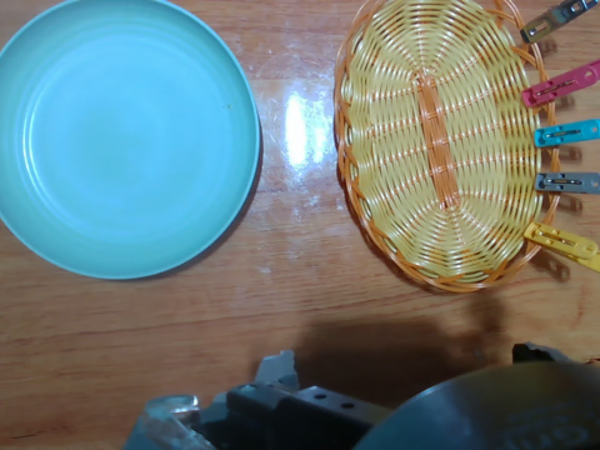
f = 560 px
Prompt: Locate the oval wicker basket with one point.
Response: <443, 138>

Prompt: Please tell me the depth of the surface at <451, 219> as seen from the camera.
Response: approximately 42 cm

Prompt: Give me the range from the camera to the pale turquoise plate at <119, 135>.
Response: approximately 42 cm

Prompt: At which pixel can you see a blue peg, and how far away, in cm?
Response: <581, 131>, 36 cm

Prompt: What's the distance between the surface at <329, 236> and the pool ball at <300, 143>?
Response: No pool ball in view, so I can't say.

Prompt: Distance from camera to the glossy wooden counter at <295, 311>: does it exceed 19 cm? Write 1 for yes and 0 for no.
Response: 1

